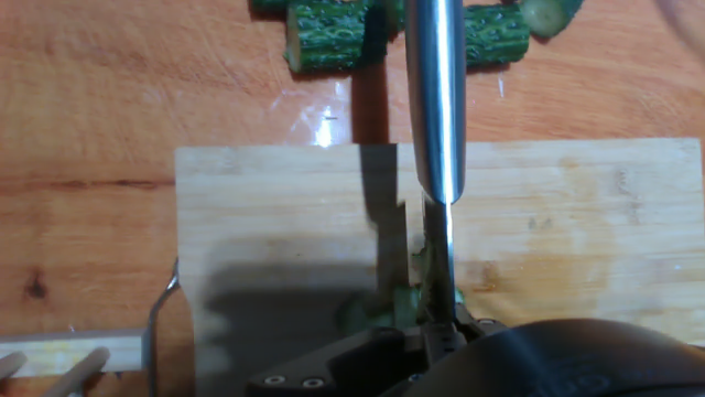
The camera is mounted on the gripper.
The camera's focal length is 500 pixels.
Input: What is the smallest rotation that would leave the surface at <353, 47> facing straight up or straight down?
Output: 41°
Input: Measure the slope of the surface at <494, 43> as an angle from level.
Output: 33°
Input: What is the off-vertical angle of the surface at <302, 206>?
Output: 90°
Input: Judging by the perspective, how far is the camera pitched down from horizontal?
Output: 82°
